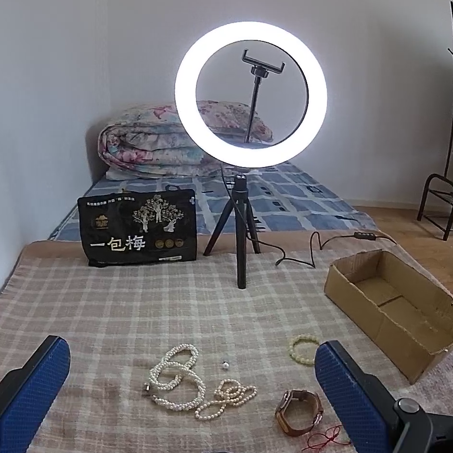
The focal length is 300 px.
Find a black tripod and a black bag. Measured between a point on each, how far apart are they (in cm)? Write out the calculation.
Black tripod: at (237, 203), depth ~ 53.9 cm
Black bag: at (130, 227), depth ~ 58.0 cm
Difference across the image ~ 20.9 cm
Depth difference = 58.0 - 53.9 = 4.1 cm
Total distance = sqrt(difference across the image**2 + depth difference**2) = sqrt(20.9**2 + 4.1**2) = 21.3 cm
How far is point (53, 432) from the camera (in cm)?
27.8
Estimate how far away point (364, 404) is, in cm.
6.8
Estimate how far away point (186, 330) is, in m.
0.441
